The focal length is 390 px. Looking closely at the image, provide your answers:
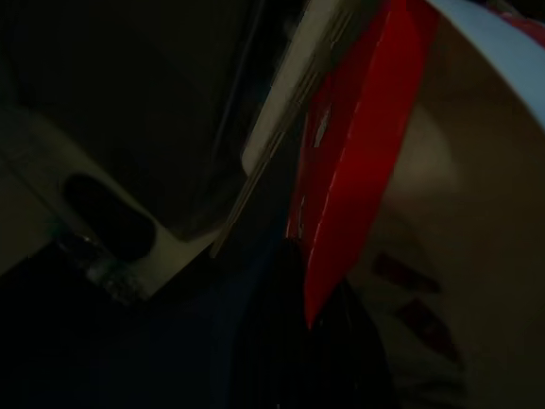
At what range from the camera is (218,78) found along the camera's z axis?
1.280 feet

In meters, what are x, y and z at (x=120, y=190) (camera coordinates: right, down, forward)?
(-0.306, -0.029, 0.776)

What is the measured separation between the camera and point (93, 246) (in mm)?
702

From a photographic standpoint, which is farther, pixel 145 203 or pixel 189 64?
pixel 145 203

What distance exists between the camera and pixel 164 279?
734mm

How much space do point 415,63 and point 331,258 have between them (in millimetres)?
38

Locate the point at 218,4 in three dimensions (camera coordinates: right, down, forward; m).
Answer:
(-0.046, -0.171, 0.329)

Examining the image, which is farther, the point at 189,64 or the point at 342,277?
the point at 189,64

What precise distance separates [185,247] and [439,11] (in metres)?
0.745

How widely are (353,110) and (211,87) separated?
36.3cm

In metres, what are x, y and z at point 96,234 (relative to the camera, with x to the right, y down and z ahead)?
(-0.331, 0.057, 0.724)

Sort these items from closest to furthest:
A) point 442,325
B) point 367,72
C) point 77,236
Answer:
point 367,72 → point 442,325 → point 77,236

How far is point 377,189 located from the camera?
7.2cm

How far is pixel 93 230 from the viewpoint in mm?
726

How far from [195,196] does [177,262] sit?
0.213 metres

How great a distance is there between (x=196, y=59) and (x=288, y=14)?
0.431 ft

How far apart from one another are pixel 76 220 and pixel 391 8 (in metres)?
0.774

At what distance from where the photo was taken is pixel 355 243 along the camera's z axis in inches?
2.94

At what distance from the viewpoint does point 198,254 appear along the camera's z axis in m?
0.775

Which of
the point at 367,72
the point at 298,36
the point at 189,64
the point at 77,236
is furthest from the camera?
the point at 77,236

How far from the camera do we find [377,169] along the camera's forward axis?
7.1cm

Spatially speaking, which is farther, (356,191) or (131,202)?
(131,202)

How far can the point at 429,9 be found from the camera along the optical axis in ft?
0.213
